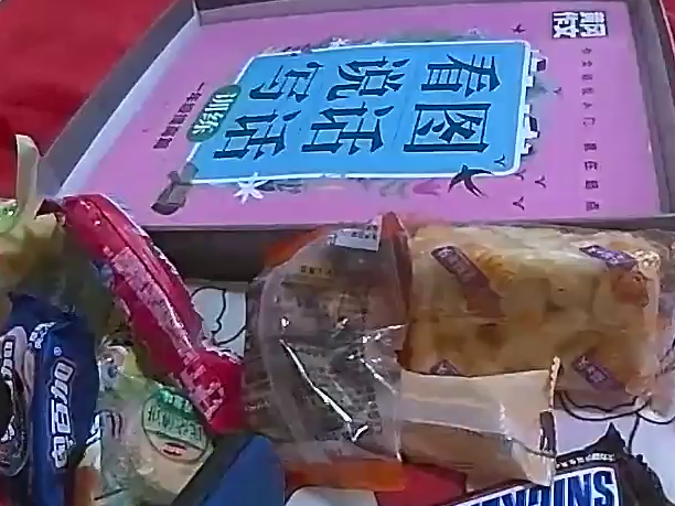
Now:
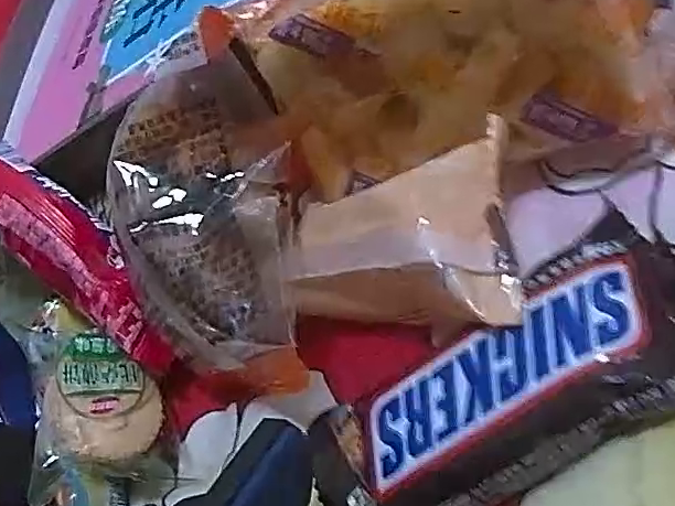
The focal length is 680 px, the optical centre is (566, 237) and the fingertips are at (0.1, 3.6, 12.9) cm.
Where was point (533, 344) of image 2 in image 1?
[554, 500]
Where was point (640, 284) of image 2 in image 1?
[621, 482]
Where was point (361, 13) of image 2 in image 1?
[503, 268]
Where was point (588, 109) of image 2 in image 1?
[612, 371]
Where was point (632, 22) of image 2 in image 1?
[657, 330]
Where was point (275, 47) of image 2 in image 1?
[432, 262]
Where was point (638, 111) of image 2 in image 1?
[639, 381]
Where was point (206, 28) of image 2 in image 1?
[389, 228]
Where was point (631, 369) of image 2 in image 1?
out of view
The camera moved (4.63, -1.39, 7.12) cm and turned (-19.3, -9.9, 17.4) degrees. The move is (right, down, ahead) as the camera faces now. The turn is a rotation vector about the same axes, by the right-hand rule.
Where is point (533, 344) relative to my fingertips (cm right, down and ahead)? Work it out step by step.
Same point in image 1: (554, 500)
Lens distortion: large, but it mostly cancels out here
Corrected for the turn = (554, 500) rotated by (19.3, 9.9, -17.4) degrees = (711, 239)
Shift in x = 711 - 533 = 178 px
Pixels from centre = 711 - 566 = 145 px
Depth = (focal length · move right - pixels from centre · move ahead) / shift = (680 · 4.63 - 145 · 7.12) / 178 = (3148.4 - 1032.4) / 178 = 2116 / 178 = 11.9 cm
Right of the camera = (x - centre x) · depth / focal length = (533 - 566) · 11.9 / 680 = -0.6 cm
Down from the camera = (y - centre y) · depth / focal length = (344 - 237) · 11.9 / 680 = 1.9 cm
From the fingertips = (right, down, depth) - fingertips = (-0.6, 1.9, 11.9) - (0.1, 3.6, 12.9) = (-0.7, -1.7, -1.0) cm
Between the fingers? no
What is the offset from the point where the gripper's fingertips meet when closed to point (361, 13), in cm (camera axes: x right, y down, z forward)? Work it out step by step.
Same point in image 1: (503, 268)
Lens distortion: large, but it mostly cancels out here
Corrected for the turn = (503, 268) rotated by (19.3, 9.9, -17.4) degrees = (597, 36)
Shift in x = 597 - 361 = 236 px
Pixels from centre = 597 - 566 = 31 px
Depth = (focal length · move right - pixels from centre · move ahead) / shift = (680 · 4.63 - 31 · 7.12) / 236 = (3148.4 - 220.72) / 236 = 2927.68 / 236 = 12.4 cm
Right of the camera ≈ -4.0 cm
Down from the camera ≈ -4.4 cm
From the fingertips = (right, down, depth) - fingertips = (-4.0, -4.4, 12.4) - (0.1, 3.6, 12.9) = (-4.1, -8.0, -0.5) cm
Between the fingers? no
